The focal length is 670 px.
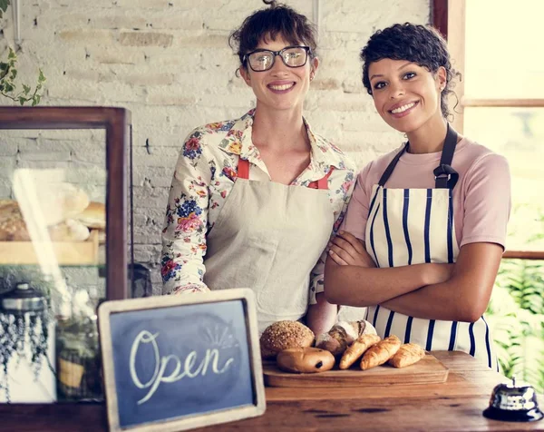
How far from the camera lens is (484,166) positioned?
6.18ft

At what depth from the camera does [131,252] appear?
1188mm

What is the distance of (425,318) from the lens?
1880 millimetres

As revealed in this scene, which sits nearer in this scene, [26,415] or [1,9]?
[26,415]

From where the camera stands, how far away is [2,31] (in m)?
2.67

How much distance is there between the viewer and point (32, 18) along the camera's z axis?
2.67 metres

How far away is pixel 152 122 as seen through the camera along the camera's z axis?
8.94ft

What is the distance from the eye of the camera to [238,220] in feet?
7.04

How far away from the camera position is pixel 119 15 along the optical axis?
2.71m

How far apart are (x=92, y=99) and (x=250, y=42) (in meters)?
0.85

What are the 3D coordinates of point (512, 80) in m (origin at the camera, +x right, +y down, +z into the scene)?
(1.09, -0.61, 3.03)

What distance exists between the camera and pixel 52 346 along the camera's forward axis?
1165 millimetres

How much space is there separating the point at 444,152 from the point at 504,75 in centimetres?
124

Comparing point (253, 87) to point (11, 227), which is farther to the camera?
point (253, 87)

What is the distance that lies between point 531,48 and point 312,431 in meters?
2.52

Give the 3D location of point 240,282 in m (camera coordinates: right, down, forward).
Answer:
(-0.10, 0.22, 2.20)

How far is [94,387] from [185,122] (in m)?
1.70

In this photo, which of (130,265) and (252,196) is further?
(252,196)

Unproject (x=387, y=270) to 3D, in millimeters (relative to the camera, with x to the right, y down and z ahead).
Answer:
(333, 158, 1927)

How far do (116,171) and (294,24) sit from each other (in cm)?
121

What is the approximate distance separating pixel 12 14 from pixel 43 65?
23cm

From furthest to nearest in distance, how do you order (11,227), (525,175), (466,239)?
1. (525,175)
2. (466,239)
3. (11,227)

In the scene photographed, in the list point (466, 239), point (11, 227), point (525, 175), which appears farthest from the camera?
point (525, 175)
